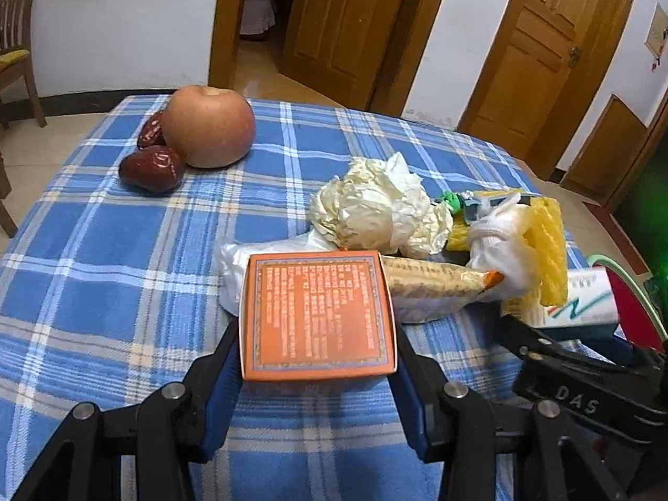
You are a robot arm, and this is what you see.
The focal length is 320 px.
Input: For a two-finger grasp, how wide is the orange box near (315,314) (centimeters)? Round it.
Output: 5 centimeters, roughly.
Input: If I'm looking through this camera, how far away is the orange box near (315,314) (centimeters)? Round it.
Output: Close to 10 centimeters.
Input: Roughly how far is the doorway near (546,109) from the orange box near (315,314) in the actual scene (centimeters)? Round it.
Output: Somewhere around 252 centimeters.
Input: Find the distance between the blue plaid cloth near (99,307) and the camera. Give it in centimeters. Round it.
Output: Looks like 15 centimeters.
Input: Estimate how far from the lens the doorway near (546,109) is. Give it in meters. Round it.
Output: I'd estimate 1.74 meters.
